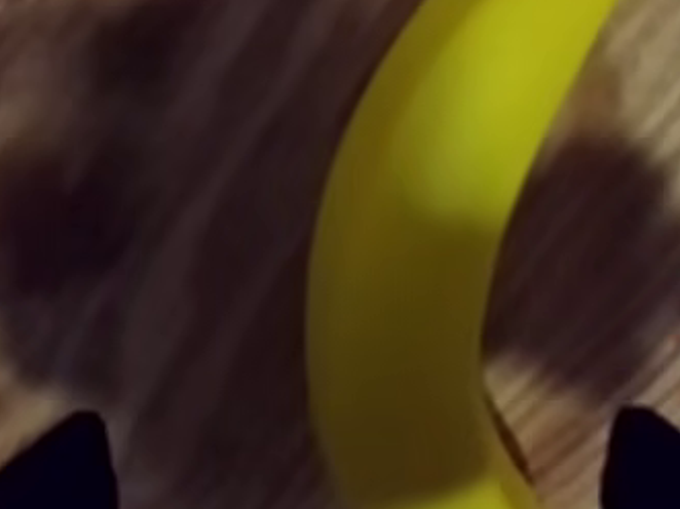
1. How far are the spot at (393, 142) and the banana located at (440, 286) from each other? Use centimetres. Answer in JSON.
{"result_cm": 2.4}
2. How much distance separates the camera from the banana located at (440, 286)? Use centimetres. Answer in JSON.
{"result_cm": 12.4}
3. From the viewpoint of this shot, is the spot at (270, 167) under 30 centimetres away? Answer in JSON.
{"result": true}
